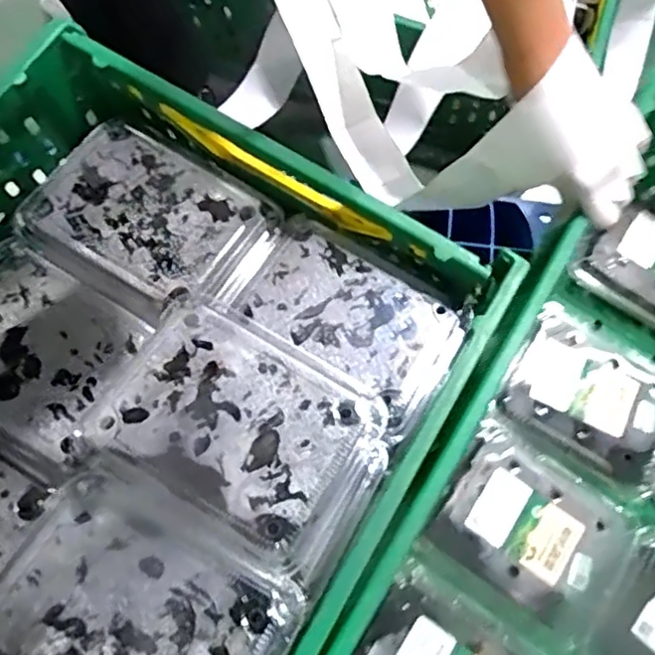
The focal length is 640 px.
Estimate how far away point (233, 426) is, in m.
0.398
